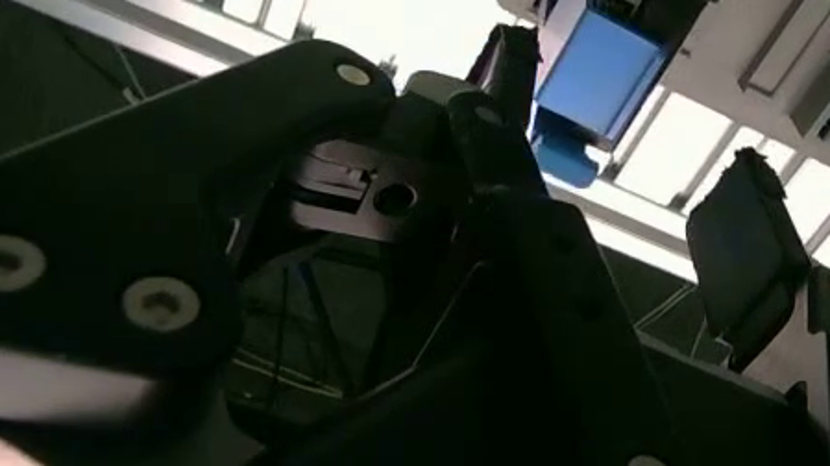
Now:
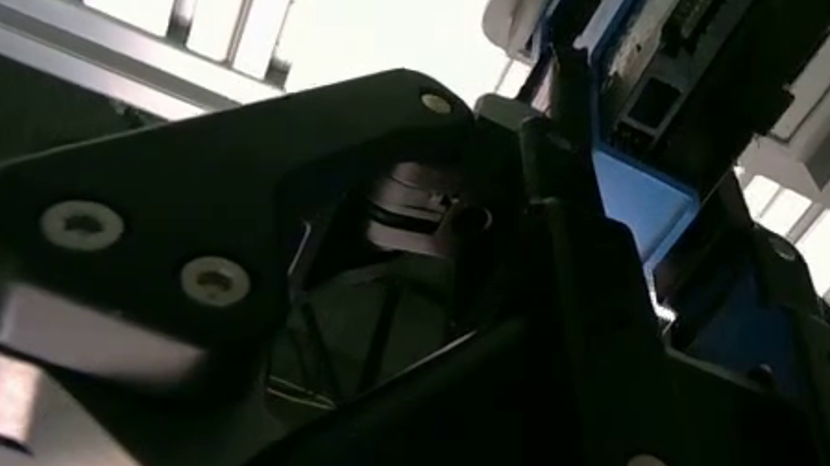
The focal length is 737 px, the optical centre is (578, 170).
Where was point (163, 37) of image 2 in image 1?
[201, 2]
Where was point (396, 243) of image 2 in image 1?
moved
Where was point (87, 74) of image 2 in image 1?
[131, 35]
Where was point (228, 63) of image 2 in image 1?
[259, 26]
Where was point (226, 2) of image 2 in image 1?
out of view
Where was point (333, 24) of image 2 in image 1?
out of view
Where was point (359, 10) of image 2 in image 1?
out of view
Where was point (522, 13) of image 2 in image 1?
out of view
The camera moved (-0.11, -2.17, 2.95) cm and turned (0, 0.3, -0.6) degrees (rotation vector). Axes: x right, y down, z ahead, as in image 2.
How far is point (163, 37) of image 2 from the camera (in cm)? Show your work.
In image 1: (201, 2)
Lens distortion: small
With the camera's turn undone = (201, 2) rotated by (0, -0.3, 0.6) degrees = (198, -2)
Shift in y = -2 - 37 = -39 px
Pixels from centre = -2 - 170 = -172 px
Depth = (focal length * move down - pixels from centre * move ahead) / shift = (737 * (-2.17) - (-172) * 2.95) / (-39) = (-1599.29 - (-507.4)) / (-39) = -1091.89 / (-39) = 28.0 cm
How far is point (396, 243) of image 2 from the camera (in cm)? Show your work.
In image 1: it moved, so can't triangulate
Depth ~ 10.5 cm
